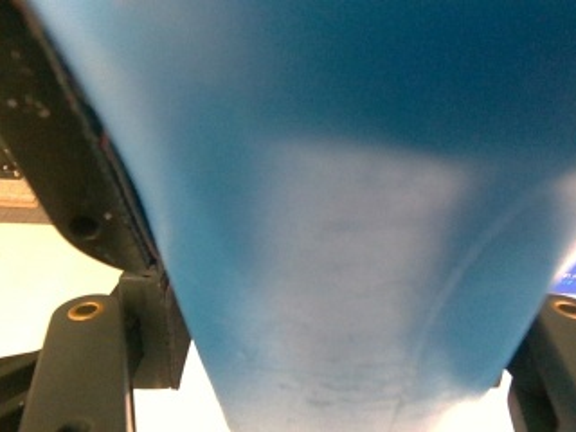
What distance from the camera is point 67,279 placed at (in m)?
1.124

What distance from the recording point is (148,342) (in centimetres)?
7.7

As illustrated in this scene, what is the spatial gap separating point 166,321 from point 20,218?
1.529m

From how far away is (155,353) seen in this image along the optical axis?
78 millimetres

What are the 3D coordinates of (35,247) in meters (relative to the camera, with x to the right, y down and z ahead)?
(-0.824, 0.103, 1.215)

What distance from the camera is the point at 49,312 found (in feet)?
3.426

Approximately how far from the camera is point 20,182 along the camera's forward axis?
143.2cm

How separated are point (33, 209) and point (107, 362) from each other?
1.557m

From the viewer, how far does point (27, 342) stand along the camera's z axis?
96.5 cm

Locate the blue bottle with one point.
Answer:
(351, 224)

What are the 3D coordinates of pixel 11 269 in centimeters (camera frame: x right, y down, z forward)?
(-85.7, 16.5, 115.1)

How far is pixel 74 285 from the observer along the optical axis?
3.654 ft

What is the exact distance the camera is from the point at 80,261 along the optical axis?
1.177 m
